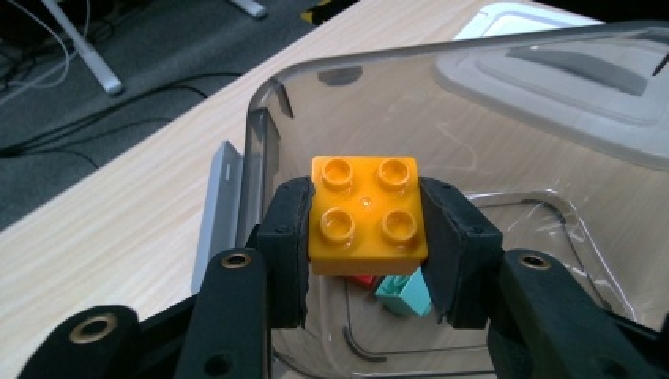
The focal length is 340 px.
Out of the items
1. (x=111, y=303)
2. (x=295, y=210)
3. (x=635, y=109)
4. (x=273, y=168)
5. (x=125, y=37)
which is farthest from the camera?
(x=125, y=37)

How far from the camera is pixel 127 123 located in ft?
4.362

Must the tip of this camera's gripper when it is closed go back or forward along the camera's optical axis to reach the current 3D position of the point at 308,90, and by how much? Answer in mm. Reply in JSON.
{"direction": "forward", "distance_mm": 74}

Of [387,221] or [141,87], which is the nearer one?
[387,221]

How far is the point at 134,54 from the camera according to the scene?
5.248ft

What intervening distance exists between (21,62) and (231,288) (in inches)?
88.81

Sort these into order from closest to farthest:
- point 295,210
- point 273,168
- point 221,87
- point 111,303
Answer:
point 295,210 < point 273,168 < point 111,303 < point 221,87

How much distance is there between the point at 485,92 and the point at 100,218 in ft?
1.060

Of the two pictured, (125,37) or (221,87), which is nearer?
(221,87)

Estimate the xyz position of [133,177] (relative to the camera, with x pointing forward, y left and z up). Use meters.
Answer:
(0.325, 0.192, 0.012)

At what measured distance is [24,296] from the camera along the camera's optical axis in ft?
0.869

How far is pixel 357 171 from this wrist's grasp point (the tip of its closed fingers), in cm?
1.4

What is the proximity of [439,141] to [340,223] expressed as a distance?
0.521 feet

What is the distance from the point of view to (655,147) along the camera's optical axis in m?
0.246

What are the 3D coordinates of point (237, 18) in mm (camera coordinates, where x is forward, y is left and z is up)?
(1702, 484, 857)

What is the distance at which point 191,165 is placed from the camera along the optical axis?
0.326 m

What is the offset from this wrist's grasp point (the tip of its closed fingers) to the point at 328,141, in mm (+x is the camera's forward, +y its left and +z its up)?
(103, 13, 38)

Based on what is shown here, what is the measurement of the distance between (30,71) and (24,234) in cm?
181.8

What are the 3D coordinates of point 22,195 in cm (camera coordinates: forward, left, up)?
(116.8, 107.1, -1.8)

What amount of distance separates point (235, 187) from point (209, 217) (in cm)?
2.2

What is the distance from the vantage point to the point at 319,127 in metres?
0.206

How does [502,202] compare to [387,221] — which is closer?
[387,221]

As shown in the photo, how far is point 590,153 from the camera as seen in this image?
260 millimetres

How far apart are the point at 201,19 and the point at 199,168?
67.93 inches

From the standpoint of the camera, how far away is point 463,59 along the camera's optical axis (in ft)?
0.609

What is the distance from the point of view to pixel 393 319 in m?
0.228

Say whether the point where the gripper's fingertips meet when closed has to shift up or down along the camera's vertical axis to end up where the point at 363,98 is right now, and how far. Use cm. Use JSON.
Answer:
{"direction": "up", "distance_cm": 6.0}
